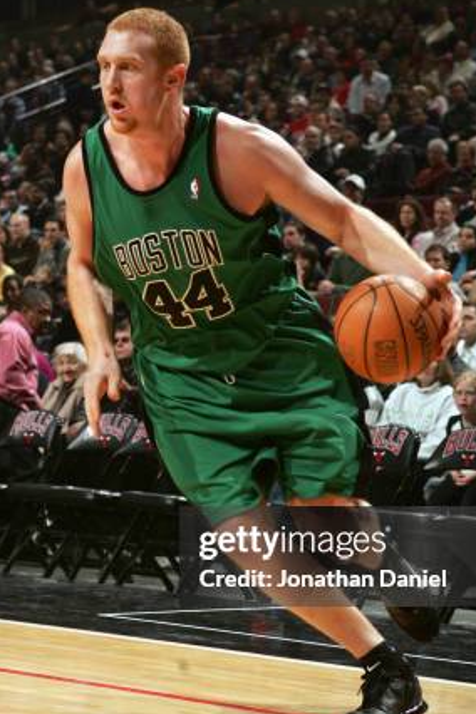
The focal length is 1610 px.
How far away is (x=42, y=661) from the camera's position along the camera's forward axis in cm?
571

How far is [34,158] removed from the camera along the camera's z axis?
18.0 m

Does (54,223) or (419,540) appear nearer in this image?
(419,540)

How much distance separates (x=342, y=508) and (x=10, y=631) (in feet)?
7.64

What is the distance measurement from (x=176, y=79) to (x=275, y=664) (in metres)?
2.42

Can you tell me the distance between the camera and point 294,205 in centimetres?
416

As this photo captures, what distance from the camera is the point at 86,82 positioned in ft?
67.9

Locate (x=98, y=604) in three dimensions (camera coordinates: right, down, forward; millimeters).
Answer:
(-652, 1151, 7505)

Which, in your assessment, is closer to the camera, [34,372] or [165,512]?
[165,512]

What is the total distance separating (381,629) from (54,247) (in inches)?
295

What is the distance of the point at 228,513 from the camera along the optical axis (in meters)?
4.26

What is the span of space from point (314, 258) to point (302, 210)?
7.05m

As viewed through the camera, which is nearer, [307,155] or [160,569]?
[160,569]

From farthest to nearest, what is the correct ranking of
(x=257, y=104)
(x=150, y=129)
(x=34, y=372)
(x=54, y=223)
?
1. (x=257, y=104)
2. (x=54, y=223)
3. (x=34, y=372)
4. (x=150, y=129)

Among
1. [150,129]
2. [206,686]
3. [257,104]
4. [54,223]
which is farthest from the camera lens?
[257,104]

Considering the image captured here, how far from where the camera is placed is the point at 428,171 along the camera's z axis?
13.3 metres

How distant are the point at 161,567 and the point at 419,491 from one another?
163 centimetres

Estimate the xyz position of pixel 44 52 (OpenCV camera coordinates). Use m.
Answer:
(-2.75, -4.32, 23.05)

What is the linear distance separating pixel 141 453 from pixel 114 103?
15.5ft

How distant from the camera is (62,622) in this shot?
6831mm

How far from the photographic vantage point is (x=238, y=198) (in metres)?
4.20

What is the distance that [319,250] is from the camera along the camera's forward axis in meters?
12.8

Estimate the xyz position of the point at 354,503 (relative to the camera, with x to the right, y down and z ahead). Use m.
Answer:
(0.33, 0.41, 4.52)
